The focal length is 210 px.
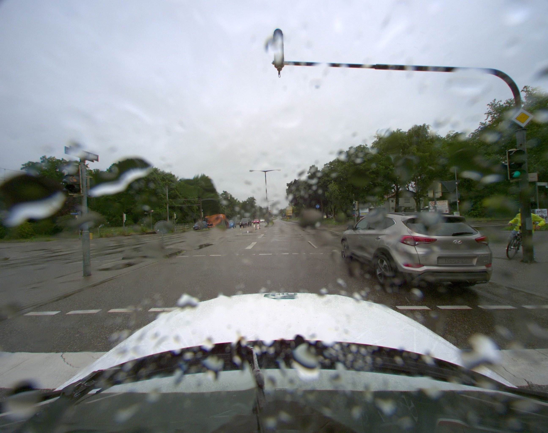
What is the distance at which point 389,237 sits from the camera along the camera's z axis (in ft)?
14.1

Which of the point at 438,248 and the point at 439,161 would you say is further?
the point at 439,161

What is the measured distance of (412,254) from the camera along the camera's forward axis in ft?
12.0

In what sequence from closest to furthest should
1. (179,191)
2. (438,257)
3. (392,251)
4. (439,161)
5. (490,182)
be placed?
(438,257), (392,251), (490,182), (439,161), (179,191)

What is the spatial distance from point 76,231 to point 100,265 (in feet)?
121

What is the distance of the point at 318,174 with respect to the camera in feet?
133

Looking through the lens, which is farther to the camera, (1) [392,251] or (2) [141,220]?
(2) [141,220]

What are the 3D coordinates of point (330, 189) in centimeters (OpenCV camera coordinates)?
(876, -414, 3404)

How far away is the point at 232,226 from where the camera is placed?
4124 cm

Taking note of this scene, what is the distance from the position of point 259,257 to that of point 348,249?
3201 millimetres

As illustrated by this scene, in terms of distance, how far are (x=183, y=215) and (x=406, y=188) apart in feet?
210

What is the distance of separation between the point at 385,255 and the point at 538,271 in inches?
159

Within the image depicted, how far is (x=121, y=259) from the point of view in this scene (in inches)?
340

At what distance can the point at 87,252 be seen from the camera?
600 cm

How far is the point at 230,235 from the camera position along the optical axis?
1864 centimetres

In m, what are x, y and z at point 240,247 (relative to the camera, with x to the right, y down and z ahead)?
(-1.91, 1.61, 10.54)

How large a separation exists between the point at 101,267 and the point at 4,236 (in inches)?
156

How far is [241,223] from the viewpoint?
1631 inches

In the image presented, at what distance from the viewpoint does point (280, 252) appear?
8.69 meters

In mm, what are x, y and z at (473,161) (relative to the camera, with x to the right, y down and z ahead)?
(28950, -7854, 30274)

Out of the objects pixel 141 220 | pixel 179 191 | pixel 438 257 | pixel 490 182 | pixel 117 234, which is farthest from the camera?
pixel 179 191

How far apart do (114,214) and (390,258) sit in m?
56.4

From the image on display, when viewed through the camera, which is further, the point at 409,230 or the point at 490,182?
the point at 490,182
